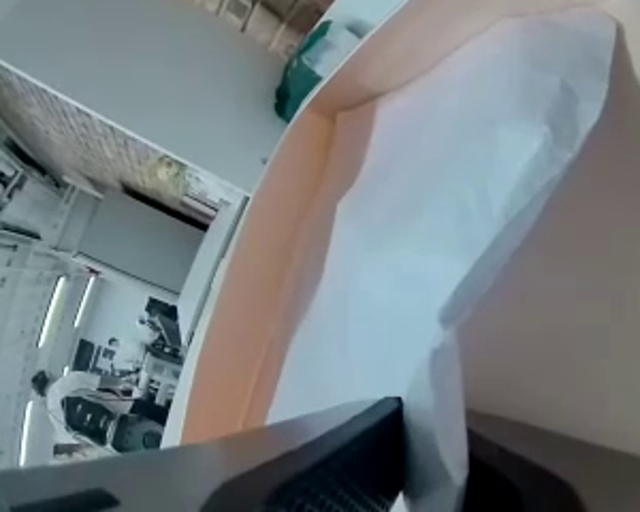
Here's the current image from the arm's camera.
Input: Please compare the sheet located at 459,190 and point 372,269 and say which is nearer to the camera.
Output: The sheet located at 459,190, by the look of it.
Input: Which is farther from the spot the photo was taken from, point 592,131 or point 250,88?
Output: Point 250,88, I'd say.
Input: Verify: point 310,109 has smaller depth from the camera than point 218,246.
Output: Yes.
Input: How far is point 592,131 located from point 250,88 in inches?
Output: Around 19.8 inches.
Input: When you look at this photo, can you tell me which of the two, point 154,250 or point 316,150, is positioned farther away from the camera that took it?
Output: The farther one is point 154,250.
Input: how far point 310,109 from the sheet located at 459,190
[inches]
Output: approx 4.9 inches
